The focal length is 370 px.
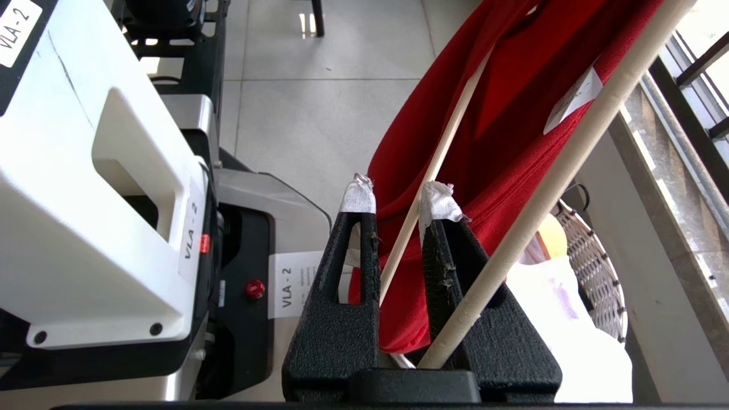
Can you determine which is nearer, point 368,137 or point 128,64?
point 128,64

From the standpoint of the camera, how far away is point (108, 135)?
0.915ft

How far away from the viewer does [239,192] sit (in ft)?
2.143

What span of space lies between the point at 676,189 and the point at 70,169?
0.883 meters

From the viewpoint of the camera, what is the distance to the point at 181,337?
1.140 feet

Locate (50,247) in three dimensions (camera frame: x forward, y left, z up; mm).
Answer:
(206, 177, -24)

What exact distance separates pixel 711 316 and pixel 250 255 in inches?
29.68

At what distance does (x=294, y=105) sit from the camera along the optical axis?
1086 mm

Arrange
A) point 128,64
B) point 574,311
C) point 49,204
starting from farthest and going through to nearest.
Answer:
point 574,311 > point 128,64 > point 49,204

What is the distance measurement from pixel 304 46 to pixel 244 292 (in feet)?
2.963

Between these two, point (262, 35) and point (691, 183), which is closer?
point (691, 183)

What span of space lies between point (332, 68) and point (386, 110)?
0.770ft

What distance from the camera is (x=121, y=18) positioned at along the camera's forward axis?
0.482 m

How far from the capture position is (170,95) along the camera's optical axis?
44.8cm

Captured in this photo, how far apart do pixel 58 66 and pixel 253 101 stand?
3.099 feet

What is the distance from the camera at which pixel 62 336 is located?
0.326 metres

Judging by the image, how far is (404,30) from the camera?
127.2cm

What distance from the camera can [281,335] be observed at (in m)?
0.547

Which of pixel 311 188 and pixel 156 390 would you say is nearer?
pixel 156 390

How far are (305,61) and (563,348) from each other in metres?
1.052

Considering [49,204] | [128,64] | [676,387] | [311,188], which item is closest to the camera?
[49,204]

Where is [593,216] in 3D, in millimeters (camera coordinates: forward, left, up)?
(871, -534, -26)

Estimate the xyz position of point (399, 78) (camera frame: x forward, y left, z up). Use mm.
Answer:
(1160, -101, 397)
